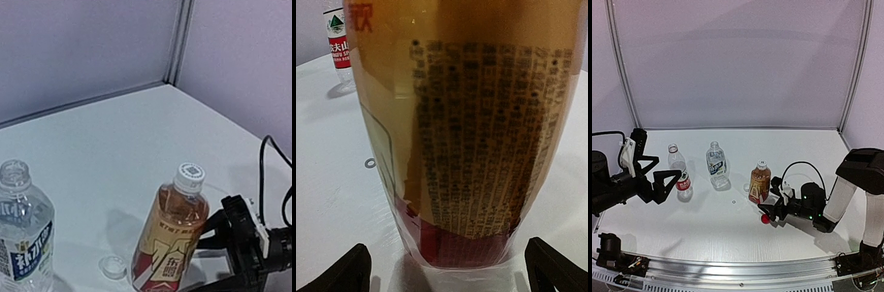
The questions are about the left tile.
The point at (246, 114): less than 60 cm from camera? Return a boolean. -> False
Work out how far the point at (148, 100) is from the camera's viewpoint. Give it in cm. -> 92.7 cm
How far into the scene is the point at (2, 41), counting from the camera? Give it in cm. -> 62.9 cm
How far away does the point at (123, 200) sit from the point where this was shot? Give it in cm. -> 59.0 cm
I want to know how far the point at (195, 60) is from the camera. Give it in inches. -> 38.8 in
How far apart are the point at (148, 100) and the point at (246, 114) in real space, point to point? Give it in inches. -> 10.2 in
